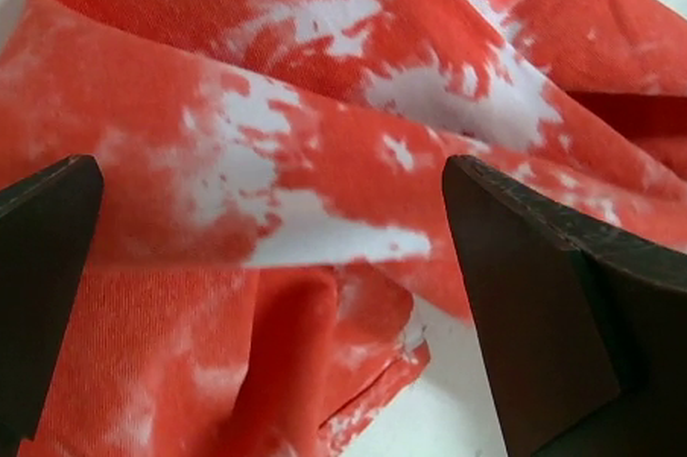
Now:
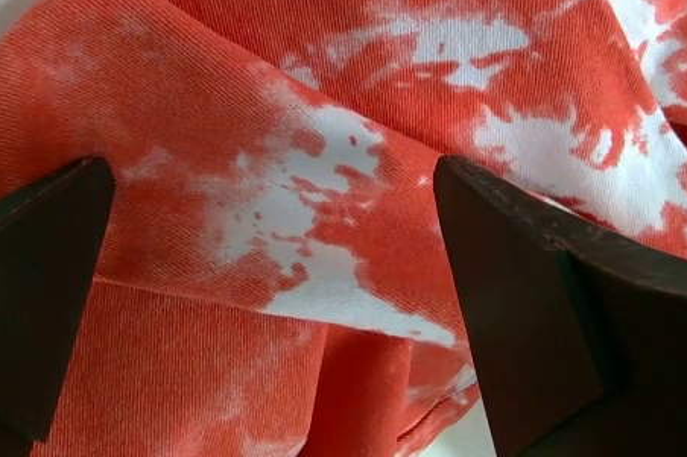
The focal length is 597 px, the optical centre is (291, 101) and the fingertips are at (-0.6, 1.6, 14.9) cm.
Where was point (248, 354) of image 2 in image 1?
[193, 300]
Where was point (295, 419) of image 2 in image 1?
[236, 349]
